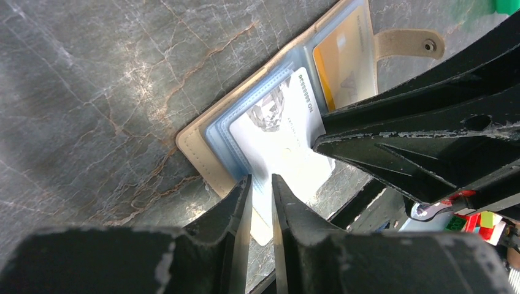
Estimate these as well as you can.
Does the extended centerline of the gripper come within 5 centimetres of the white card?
Yep
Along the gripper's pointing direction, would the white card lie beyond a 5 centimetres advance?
Nope
